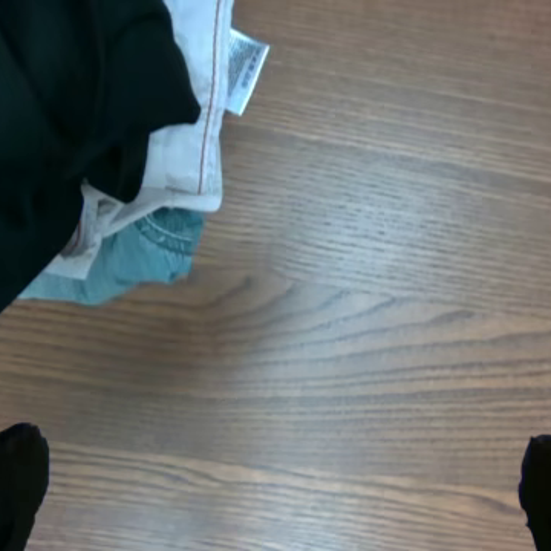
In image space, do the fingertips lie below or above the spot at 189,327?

The fingertips appear below the spot at 189,327 in the image.

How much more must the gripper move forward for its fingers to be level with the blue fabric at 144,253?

0.162 metres more.

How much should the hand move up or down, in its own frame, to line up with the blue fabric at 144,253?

It's 0.028 metres down.

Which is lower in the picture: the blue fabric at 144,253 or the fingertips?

In the picture, the fingertips appear lower than the blue fabric at 144,253.

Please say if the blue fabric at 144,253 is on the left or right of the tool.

The blue fabric at 144,253? left.

